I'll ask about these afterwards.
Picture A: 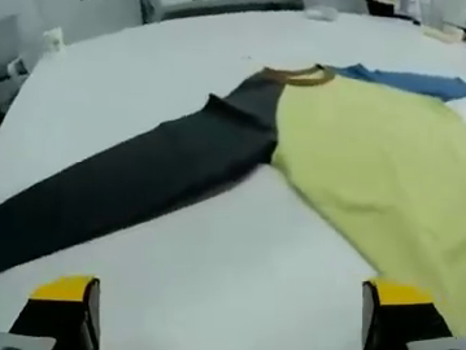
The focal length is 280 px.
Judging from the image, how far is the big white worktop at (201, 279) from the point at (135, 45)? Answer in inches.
roughly 25.5 in
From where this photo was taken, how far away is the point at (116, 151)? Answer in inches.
roughly 10.8 in
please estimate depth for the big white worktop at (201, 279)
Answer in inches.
roughly 6.8 in
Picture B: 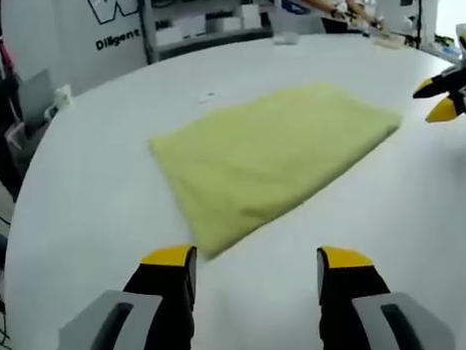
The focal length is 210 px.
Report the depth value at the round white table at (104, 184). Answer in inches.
roughly 10.3 in
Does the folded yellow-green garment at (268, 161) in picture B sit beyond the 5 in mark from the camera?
yes
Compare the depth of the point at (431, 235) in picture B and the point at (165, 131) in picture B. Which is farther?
the point at (165, 131) in picture B
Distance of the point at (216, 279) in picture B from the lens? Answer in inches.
roughly 6.3 in
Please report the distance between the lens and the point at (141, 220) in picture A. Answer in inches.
roughly 8.3 in
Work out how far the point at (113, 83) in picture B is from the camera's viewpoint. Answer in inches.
roughly 27.3 in
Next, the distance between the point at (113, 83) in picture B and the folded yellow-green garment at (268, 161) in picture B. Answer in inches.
roughly 29.9 in
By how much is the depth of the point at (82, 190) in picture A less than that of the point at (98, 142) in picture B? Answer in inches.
4.8 in
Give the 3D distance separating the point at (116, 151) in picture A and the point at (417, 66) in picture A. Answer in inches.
roughly 27.6 in
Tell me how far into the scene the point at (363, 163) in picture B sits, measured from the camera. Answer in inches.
roughly 8.9 in
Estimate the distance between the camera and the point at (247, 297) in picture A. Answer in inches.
roughly 6.4 in
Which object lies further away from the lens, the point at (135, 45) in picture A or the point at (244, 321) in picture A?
the point at (135, 45) in picture A
